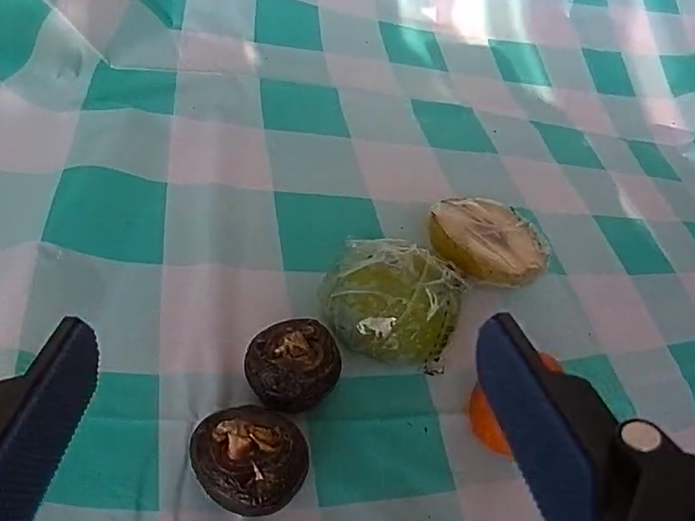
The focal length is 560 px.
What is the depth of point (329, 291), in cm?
24.0
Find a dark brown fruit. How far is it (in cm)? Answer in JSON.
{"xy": [248, 455], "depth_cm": 16.6}
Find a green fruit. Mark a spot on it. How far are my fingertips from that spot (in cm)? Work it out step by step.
Where the fingertips would meet: at (287, 323), depth ≈ 13.1 cm
Green fruit: at (390, 300), depth ≈ 22.0 cm
Forward = object depth − fingertip depth = 22.0 − 13.1 = 8.9 cm
Right of the fingertips ≈ 4.1 cm
Down from the fingertips ≈ 1.5 cm
Distance = √(forward² + right² + down²) = √(8.9² + 4.1² + 1.5²) = 9.9 cm
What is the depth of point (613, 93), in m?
0.495
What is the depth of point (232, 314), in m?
0.234
